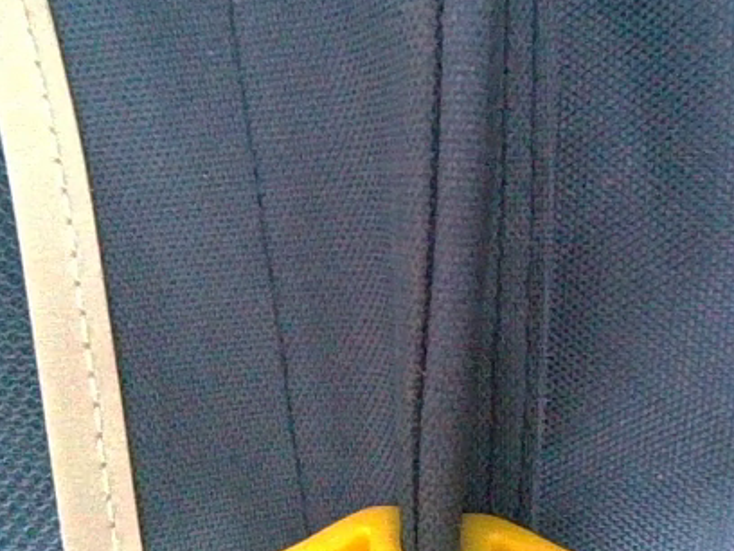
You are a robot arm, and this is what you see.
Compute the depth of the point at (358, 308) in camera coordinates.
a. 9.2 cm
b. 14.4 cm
a
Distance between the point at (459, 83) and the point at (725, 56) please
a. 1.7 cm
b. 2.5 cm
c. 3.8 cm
c
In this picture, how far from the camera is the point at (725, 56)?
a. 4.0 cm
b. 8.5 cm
b
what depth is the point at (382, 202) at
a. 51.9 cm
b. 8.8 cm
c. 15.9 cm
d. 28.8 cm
b
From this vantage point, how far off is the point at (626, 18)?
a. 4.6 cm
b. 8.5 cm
b
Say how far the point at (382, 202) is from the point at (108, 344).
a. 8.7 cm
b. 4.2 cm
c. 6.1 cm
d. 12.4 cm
b
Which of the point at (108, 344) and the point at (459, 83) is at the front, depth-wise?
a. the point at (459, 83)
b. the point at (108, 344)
a
